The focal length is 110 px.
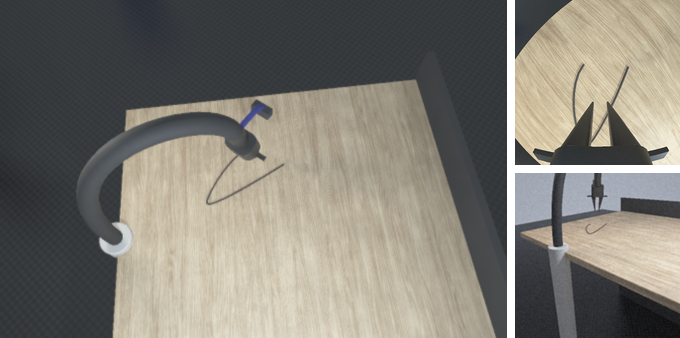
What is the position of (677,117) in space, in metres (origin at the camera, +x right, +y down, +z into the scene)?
(0.248, 0.109, 0.249)

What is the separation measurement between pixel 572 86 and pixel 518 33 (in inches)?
64.52

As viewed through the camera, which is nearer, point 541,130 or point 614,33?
point 614,33

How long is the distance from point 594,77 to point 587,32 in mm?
118

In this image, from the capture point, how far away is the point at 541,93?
26.9 cm

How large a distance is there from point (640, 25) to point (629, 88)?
168 millimetres

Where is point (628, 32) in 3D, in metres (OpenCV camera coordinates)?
(0.078, -0.126, 0.239)

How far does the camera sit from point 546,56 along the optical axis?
258 mm

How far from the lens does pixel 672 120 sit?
25.1 cm

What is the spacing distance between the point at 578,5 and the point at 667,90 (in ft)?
1.125

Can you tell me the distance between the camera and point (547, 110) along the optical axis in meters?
0.272

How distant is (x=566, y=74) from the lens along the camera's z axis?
25.9 centimetres

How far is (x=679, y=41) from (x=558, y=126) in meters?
0.433

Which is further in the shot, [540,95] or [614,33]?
[540,95]

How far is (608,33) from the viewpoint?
24.3 centimetres

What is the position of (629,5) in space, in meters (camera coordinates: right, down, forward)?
(0.086, -0.215, 0.230)

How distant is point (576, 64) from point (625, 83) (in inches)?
5.03

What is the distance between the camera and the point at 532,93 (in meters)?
0.271

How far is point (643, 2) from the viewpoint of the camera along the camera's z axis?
0.225 m

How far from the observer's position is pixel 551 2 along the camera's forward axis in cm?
109.8
